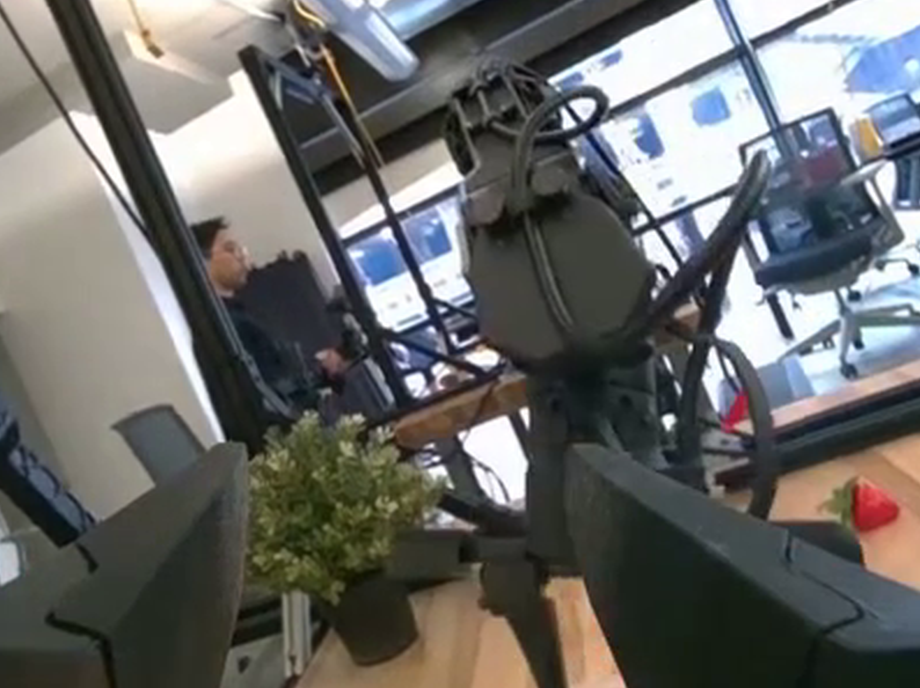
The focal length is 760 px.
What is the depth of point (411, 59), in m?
4.114
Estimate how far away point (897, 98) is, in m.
3.925
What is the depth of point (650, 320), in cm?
26.2
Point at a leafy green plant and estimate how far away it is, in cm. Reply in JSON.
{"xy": [341, 496], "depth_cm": 62.8}
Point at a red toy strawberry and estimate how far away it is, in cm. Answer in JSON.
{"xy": [860, 503], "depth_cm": 53.3}
